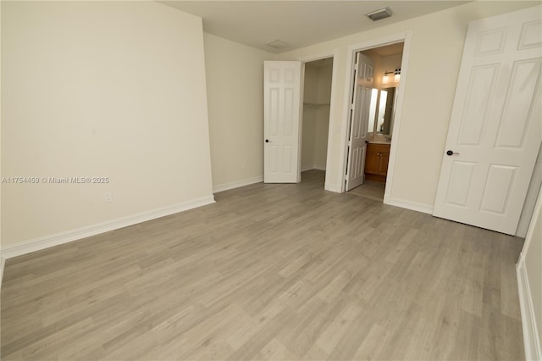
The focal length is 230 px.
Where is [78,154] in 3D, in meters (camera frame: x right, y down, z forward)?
(-2.09, -0.28, 2.48)

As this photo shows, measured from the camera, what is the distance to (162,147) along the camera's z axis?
311cm

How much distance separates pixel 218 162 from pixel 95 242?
2.27 meters

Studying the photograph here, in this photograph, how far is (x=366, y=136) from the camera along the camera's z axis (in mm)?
4738

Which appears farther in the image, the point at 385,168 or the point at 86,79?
the point at 385,168

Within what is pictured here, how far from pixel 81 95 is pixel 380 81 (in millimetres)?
5335

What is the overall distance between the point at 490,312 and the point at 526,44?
276 centimetres

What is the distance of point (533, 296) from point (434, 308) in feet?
2.04

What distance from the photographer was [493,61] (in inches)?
102

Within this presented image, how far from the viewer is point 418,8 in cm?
282

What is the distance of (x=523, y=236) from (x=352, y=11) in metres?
3.42

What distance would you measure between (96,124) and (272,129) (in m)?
2.99

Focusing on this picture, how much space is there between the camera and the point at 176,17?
2.95 m

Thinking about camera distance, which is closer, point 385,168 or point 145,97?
point 145,97

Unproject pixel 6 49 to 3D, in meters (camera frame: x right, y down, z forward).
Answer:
(-2.33, -1.15, 2.02)

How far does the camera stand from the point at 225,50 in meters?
4.04

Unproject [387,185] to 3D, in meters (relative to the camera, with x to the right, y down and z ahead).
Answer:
(1.88, 0.08, 3.69)

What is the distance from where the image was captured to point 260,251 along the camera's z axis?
2381mm

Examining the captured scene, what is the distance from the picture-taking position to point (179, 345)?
4.52 ft

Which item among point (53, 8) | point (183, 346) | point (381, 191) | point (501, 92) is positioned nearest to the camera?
point (183, 346)

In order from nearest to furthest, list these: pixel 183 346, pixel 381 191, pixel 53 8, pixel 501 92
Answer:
pixel 183 346
pixel 53 8
pixel 501 92
pixel 381 191

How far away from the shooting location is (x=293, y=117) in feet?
15.5

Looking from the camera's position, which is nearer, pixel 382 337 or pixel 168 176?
pixel 382 337
